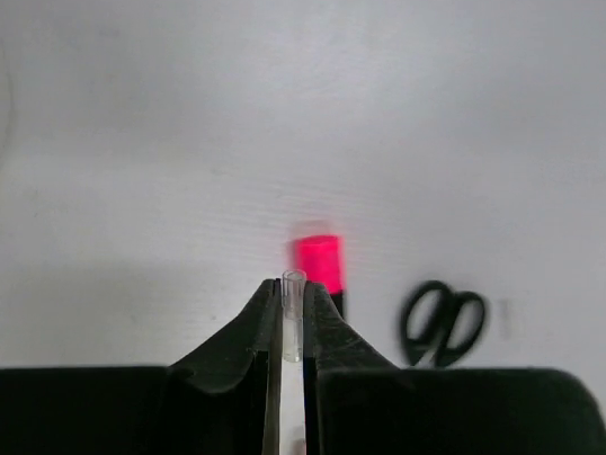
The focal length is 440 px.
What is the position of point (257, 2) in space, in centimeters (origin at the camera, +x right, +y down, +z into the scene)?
(-2.3, -11.6, 23.0)

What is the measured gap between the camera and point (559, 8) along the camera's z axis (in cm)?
27.7

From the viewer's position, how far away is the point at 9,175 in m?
0.216

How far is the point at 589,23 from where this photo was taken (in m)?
0.285

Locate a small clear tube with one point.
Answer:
[294,318]

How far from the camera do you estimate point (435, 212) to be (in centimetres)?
28.3

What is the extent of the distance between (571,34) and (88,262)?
32.6 cm

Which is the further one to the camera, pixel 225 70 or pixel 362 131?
pixel 362 131

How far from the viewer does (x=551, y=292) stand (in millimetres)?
323

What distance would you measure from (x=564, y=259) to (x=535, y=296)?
0.035 m

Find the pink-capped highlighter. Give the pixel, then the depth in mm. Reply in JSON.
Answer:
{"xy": [319, 262], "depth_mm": 252}

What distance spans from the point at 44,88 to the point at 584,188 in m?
0.342

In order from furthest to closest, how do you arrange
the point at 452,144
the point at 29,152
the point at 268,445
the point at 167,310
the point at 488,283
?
the point at 488,283 > the point at 452,144 > the point at 167,310 > the point at 29,152 > the point at 268,445

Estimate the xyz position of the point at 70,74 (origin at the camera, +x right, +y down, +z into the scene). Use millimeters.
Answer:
(-111, -73, 215)

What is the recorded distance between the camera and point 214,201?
24.5 cm

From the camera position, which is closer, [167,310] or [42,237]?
[42,237]

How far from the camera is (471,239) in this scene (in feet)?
0.966

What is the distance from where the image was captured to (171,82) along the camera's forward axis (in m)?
0.227

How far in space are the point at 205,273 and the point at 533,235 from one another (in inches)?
8.94
